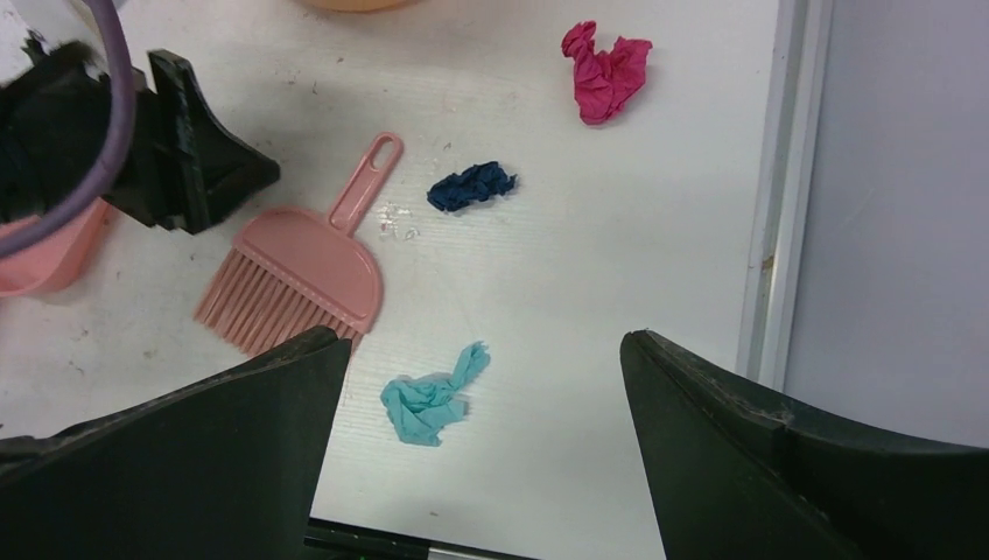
Query: Is the pink hand brush beyond where the jaws end up after a 40 cm advance along their pointing direction?
Result: no
Query: Tool tip moves 5.7 cm along its heading. Still short of the light blue scrap at [420, 401] afterwards?
Result: yes
Query: Determine the axial distance between the fingertips and the dustpan at [39, 271]. Answer in a sentence.
Result: In the gripper's forward direction, the gap from the tips to the dustpan at [39, 271] measures 17.3 cm.
Query: How much does the wrist need to advance for the fingertips to be even with the dark blue scrap at [468, 187]? Answer in a sentence.
Result: The forward distance from the fingertips along the gripper's pointing direction to the dark blue scrap at [468, 187] is 19.2 cm.
Query: Which direction and how far sideways to align the fingertips with the dark blue scrap at [468, 187]? Answer in a sentence.
Result: The left/right gap between the gripper fingers and the dark blue scrap at [468, 187] measures 1.2 cm to the left.
Query: How far left or right should I steer the arm to line up with the dustpan at [39, 271]? Answer in a sentence.
Result: The off-center distance of the dustpan at [39, 271] from the gripper centerline is 34.8 cm to the left.
